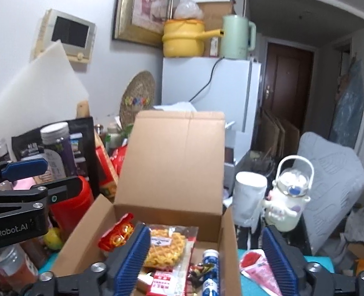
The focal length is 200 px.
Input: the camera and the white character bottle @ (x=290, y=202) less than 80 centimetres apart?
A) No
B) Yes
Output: B)
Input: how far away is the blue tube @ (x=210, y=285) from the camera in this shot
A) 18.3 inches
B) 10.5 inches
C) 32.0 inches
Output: B)
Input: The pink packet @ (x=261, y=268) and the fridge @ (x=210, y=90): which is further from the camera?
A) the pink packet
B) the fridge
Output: B)
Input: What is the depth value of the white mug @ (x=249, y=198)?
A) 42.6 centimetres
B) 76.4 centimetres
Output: A)
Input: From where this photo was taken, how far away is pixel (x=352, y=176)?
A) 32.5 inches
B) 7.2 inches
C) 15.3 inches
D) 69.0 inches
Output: C)
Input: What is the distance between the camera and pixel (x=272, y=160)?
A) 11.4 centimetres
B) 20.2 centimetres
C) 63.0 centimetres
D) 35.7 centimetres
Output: C)
